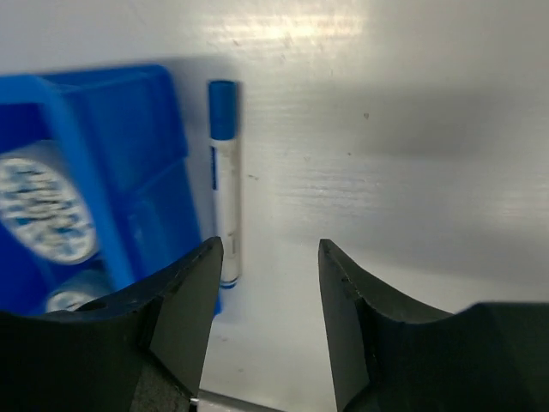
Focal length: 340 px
> So how far away from us is the tray at (111, 146) in this picture, in centimetres? Just the number.
14.9
> So how far away from us is the pen at (225, 184) in this picture, in centimetres? Just the number.
20.4
> So how far away from us is pixel (235, 383) in this picture, in centimetres? Just the number.
31.5
> So how far away from us is pixel (533, 287) in this picture, in centimetres? Just the number.
19.0
> So how far away from us is pixel (436, 104) in this picture, in centimetres? Just the number.
16.2
> So how far away from us is pixel (106, 87) in this picture, in centimetres? Just the number.
14.9
